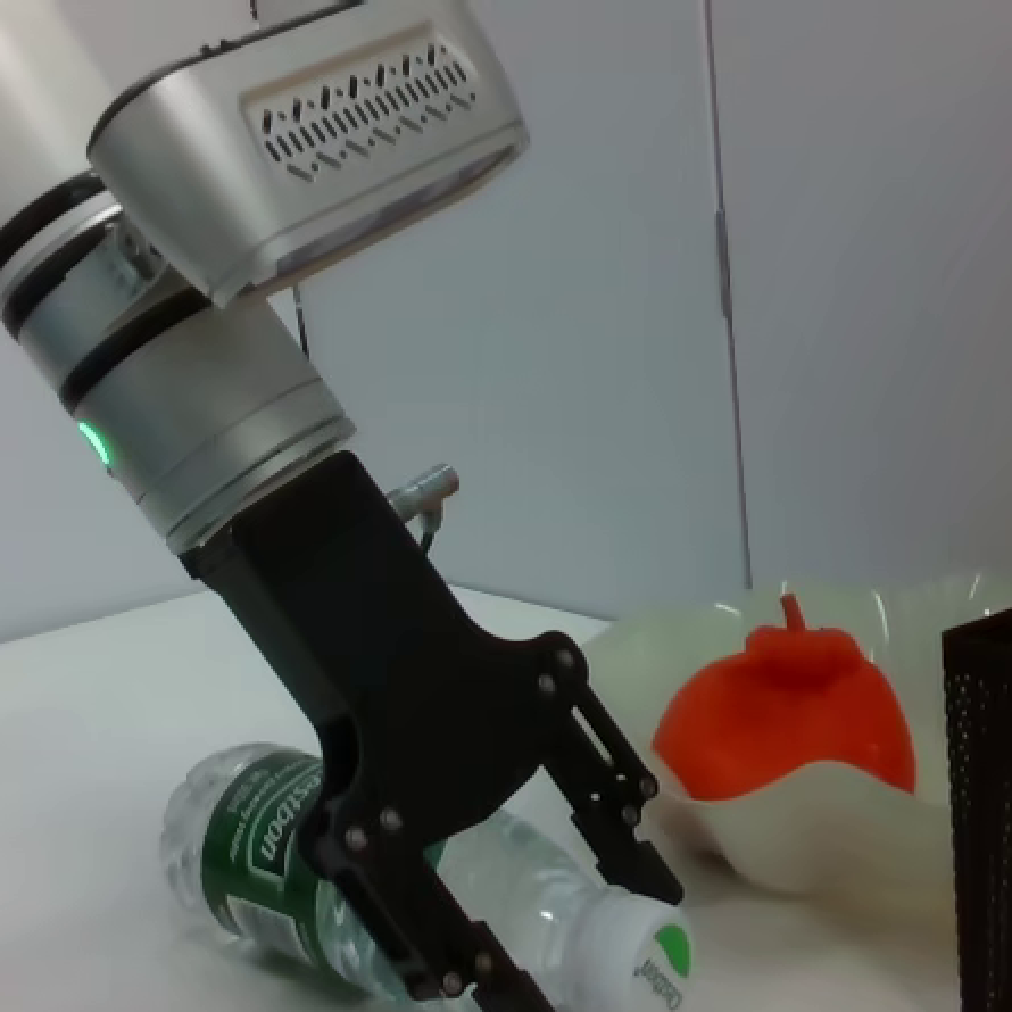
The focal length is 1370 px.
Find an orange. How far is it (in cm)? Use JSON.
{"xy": [783, 712], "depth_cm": 44.1}
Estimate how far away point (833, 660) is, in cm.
44.8
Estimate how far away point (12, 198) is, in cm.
29.3
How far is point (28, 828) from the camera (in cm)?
56.2
